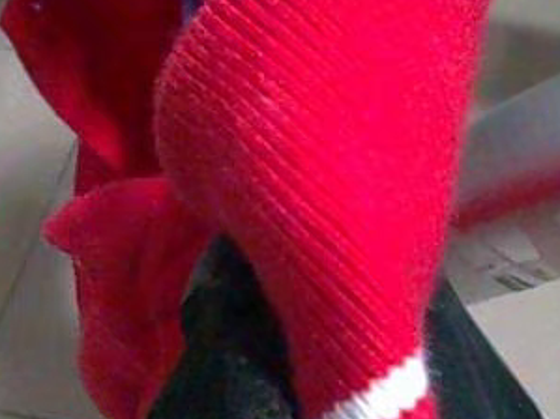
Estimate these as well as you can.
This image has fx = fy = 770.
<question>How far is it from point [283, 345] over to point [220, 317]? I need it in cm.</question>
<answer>0.6 centimetres</answer>
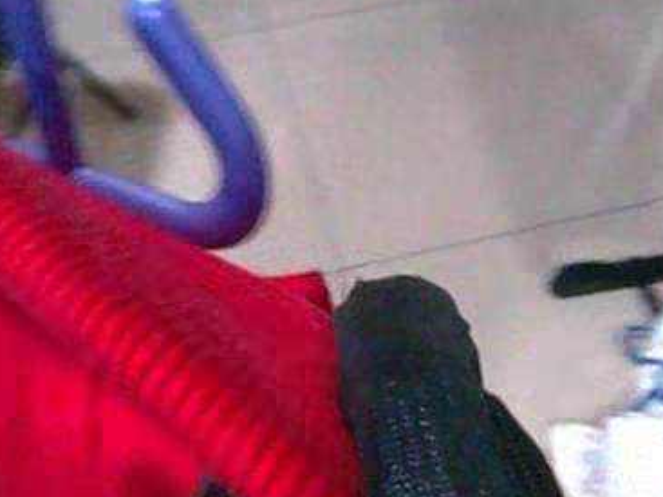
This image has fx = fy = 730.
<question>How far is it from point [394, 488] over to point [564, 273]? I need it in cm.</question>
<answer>104.0 centimetres</answer>
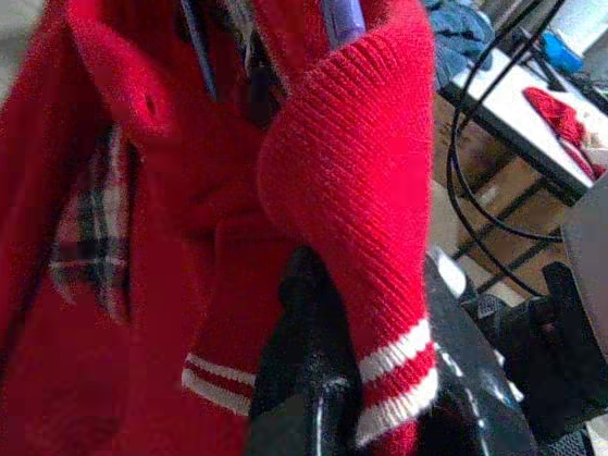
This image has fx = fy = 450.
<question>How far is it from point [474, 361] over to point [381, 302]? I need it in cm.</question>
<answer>1.8 centimetres</answer>
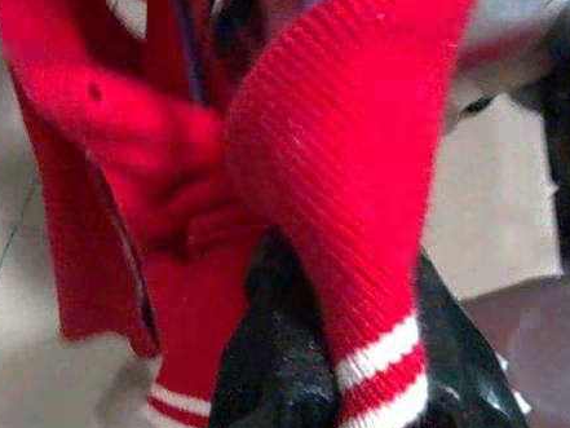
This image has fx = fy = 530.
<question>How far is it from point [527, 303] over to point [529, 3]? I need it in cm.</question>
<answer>18.8 centimetres</answer>
